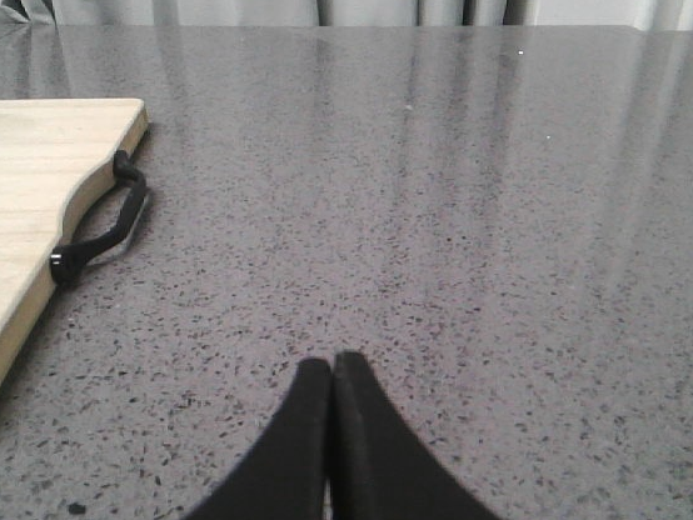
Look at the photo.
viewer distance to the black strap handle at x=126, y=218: 11 in
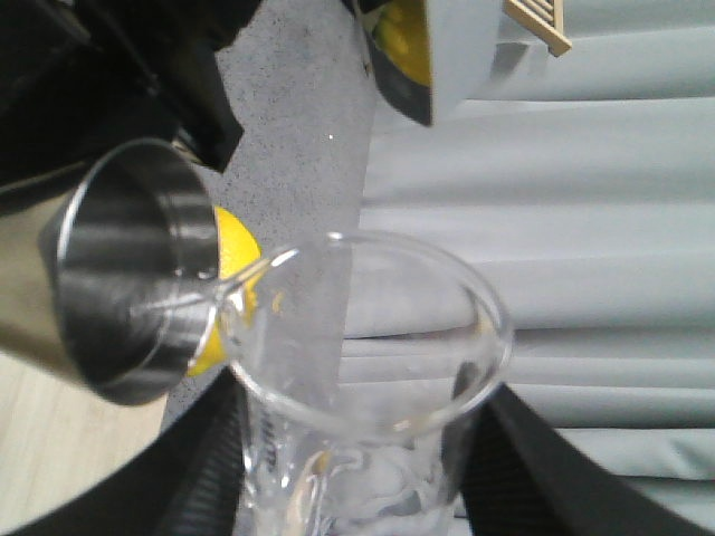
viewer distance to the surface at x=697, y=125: 26 in
